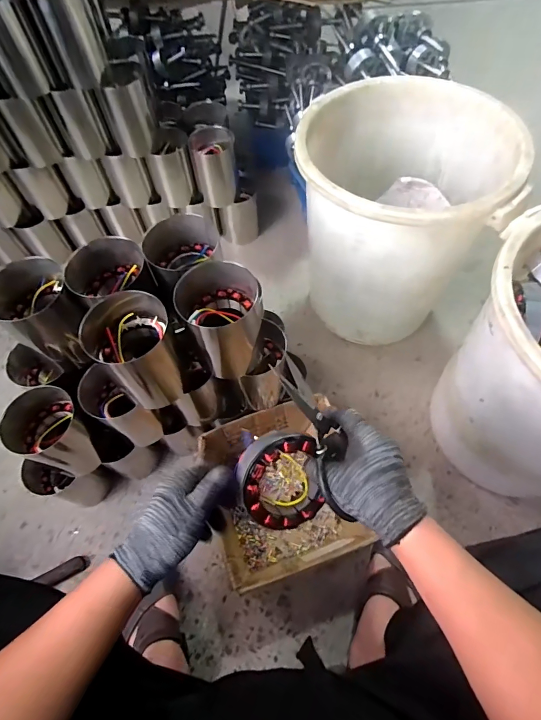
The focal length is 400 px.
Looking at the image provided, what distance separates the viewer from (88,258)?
641mm

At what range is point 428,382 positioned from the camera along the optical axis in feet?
3.28

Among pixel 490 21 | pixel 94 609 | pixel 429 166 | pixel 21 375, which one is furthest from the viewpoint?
pixel 490 21

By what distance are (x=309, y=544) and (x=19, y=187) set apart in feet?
3.73

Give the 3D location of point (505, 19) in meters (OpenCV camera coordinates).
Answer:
(1.158, -1.681, 1.964)

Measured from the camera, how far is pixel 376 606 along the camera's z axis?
0.70 m

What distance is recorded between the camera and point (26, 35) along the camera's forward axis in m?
0.79

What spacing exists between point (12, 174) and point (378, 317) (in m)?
0.98

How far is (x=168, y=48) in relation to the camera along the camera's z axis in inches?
43.46

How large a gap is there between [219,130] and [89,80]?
0.31m

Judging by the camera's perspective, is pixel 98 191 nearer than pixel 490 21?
Yes

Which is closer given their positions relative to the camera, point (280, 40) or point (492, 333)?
point (492, 333)

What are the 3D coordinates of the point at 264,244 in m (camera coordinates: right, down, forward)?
(-0.017, -0.357, 1.233)

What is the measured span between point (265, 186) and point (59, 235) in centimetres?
65.6

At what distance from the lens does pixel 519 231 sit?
1.960 feet

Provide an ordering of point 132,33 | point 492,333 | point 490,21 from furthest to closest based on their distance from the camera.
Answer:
1. point 490,21
2. point 132,33
3. point 492,333

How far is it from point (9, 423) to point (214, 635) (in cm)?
54.7

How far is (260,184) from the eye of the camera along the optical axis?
1.31 meters

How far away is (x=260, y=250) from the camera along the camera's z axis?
4.058 ft

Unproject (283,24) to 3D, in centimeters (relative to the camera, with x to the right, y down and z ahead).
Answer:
(3.9, -97.3, 115.5)

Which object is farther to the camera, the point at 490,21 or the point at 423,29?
the point at 490,21

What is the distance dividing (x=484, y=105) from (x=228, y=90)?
888 mm

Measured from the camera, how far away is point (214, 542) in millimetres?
865
